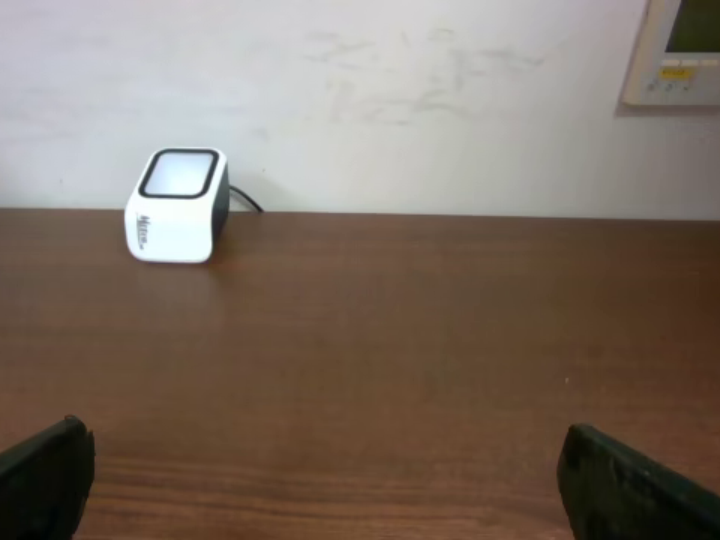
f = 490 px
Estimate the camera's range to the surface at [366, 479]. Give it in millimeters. About 285 mm
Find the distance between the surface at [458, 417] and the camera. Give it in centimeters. About 33.2 cm
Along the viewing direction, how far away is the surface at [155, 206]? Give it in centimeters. About 47.3 cm
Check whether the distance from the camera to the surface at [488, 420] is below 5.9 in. Nope
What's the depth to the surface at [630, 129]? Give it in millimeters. About 601 mm
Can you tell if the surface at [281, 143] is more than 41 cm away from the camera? Yep
